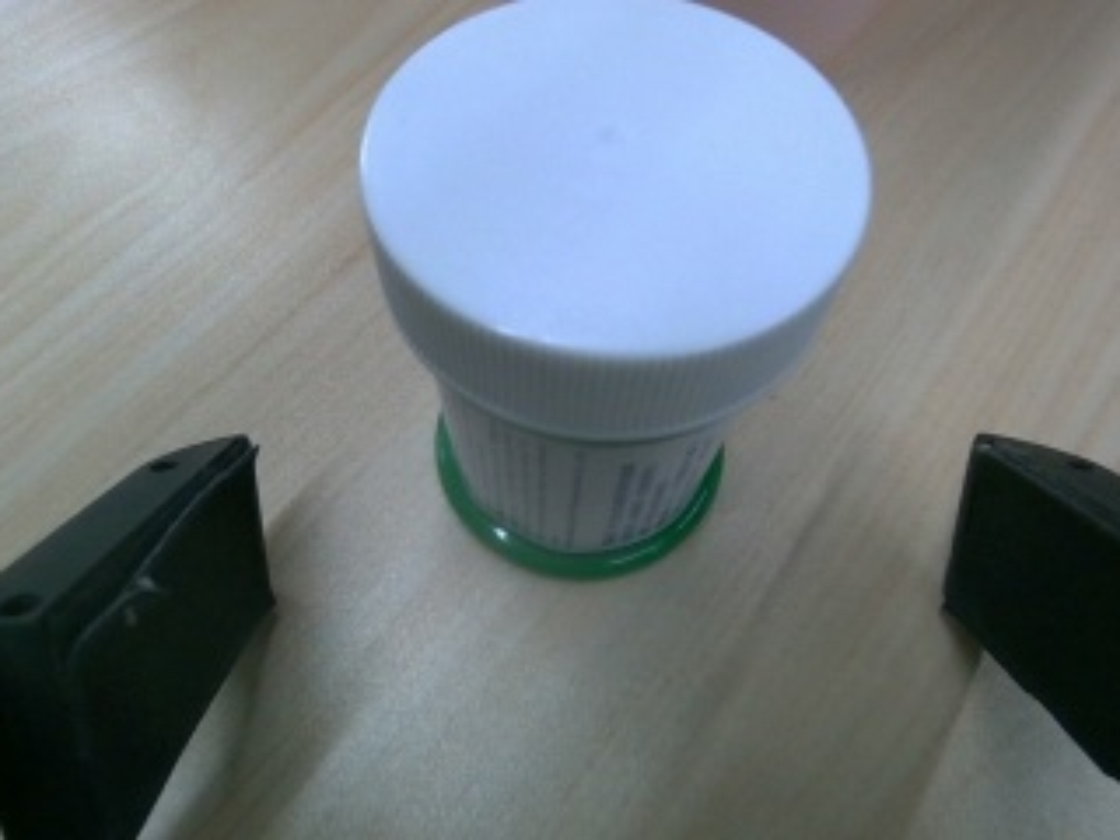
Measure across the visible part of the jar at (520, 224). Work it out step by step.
True size ≈ 3.8 cm
Edges: (365, 131), (776, 379)
Size in pixels = √((776 - 365)² + (379 - 131)²) = 480 px
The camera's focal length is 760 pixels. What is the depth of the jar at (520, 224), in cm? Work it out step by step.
Distance = focal length · true size / size in pixels = 760 · 3.8 / 480 = 6.0 cm
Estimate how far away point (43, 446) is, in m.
0.108
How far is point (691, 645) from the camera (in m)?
0.098
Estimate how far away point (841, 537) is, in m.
0.105
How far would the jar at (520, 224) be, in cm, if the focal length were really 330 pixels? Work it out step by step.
Distance = focal length · true size / size in pixels = 330 · 3.8 / 480 = 2.6 cm
